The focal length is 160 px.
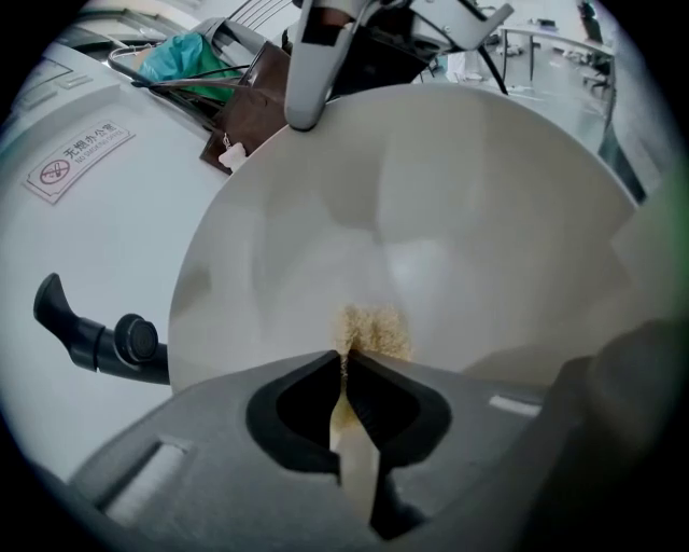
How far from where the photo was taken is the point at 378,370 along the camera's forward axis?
7.9cm

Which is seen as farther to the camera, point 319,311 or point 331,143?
point 319,311

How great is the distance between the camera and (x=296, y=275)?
15.8 cm

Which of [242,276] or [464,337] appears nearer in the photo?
[464,337]

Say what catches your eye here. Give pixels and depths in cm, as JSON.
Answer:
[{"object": "round cream pan", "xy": [452, 217], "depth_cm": 11.3}]

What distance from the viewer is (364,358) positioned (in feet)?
0.310

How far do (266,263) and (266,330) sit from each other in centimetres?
6.7

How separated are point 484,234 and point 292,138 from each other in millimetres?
178

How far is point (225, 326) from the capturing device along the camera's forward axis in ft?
0.421

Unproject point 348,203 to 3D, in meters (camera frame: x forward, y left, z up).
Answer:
(0.142, -0.002, 0.062)

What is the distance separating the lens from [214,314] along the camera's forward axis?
12.5 cm

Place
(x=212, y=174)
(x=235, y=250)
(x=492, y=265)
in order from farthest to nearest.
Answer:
(x=212, y=174) → (x=235, y=250) → (x=492, y=265)

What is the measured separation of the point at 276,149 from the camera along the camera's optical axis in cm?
11.6

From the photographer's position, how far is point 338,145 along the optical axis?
0.377 ft

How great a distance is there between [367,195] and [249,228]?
0.391 ft

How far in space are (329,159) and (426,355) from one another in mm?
191

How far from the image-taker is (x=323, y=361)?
0.291 feet

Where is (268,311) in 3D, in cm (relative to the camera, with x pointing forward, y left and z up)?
(14.8, 7.6, -3.9)
